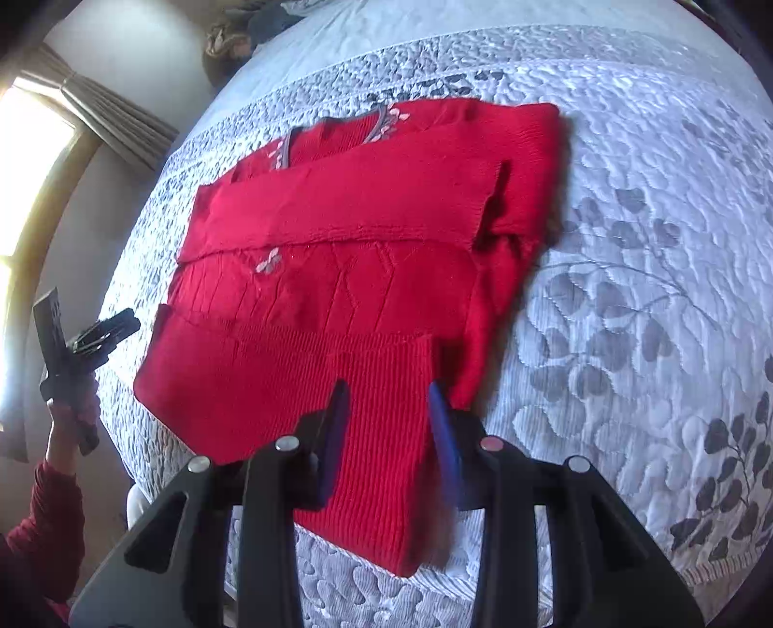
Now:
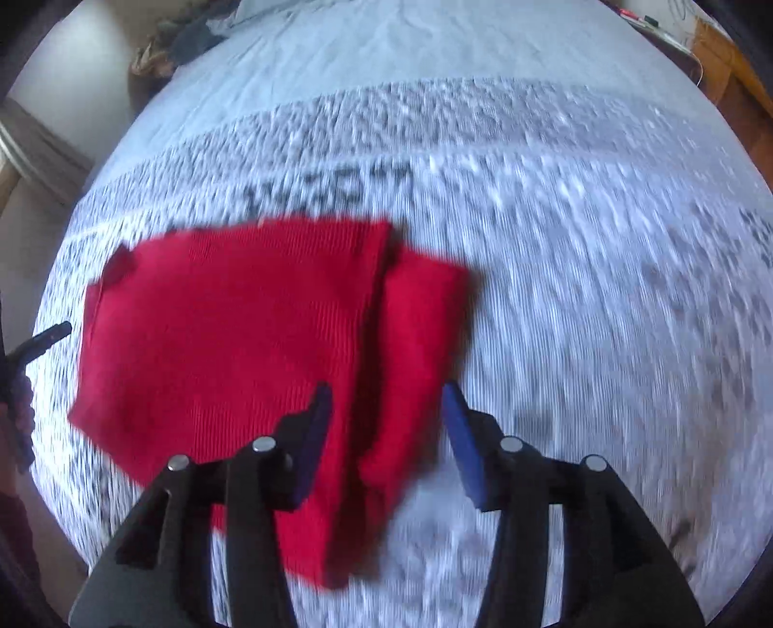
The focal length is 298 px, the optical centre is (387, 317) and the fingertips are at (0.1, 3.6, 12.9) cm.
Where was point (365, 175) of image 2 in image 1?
[470, 78]
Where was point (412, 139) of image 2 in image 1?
[502, 59]
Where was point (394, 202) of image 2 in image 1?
[497, 89]
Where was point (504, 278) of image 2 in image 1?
[586, 121]
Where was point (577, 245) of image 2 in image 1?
[632, 107]
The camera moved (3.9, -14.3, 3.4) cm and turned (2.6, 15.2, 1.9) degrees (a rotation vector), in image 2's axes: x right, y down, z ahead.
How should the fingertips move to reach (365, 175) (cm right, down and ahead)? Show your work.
In image 1: (470, 78)
Lens distortion: too large to triangulate
Depth: about 25.1 cm
Right of the camera: about -2.1 cm
Down from the camera: about -13.1 cm
Offset = (right, down, depth) - fingertips = (-2.1, -13.1, 25.1) - (0.1, 3.6, 12.9) = (-2.2, -16.7, 12.2) cm
Between the fingers? no
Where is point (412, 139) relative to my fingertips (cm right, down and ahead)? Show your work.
In image 1: (502, 59)
Lens distortion: too large to triangulate
Depth: about 25.4 cm
Right of the camera: about 2.5 cm
Down from the camera: about -17.5 cm
Offset = (right, down, depth) - fingertips = (2.5, -17.5, 25.4) - (0.1, 3.6, 12.9) = (2.4, -21.1, 12.5) cm
Between the fingers? no
